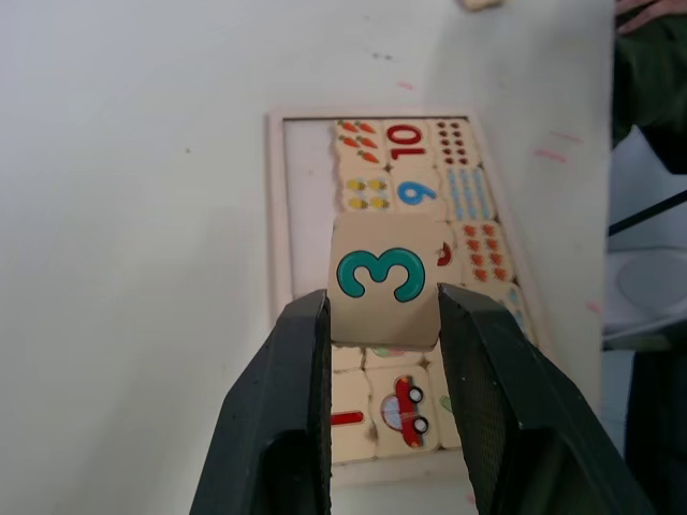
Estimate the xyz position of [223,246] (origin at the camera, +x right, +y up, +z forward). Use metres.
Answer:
(-0.059, 0.005, 0.208)

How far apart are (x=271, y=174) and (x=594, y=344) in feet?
0.613

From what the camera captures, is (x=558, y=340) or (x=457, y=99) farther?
(x=457, y=99)

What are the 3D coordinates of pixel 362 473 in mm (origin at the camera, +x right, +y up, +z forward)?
(7, -87, 168)

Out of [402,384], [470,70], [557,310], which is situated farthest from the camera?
[470,70]

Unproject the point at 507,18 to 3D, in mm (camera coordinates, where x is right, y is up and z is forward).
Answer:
(123, 180, 315)

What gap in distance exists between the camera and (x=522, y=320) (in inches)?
8.01

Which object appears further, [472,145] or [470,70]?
[470,70]

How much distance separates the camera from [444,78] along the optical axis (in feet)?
0.915

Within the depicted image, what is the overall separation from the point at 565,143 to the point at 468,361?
0.238 m

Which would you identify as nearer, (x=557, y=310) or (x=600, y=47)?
(x=557, y=310)

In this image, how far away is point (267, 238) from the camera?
8.34 inches

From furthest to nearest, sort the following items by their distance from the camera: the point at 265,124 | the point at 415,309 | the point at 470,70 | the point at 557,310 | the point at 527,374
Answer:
the point at 470,70 > the point at 265,124 > the point at 557,310 > the point at 415,309 > the point at 527,374

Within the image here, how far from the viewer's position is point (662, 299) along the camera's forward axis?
354mm

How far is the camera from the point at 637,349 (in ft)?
1.225

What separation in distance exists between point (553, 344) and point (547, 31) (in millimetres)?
245

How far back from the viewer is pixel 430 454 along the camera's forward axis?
173mm

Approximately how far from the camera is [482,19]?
1.020ft

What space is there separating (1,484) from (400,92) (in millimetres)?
275

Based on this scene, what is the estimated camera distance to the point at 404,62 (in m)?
0.281

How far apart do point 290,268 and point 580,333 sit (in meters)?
0.147

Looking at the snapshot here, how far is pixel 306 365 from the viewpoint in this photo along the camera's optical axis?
0.225 feet
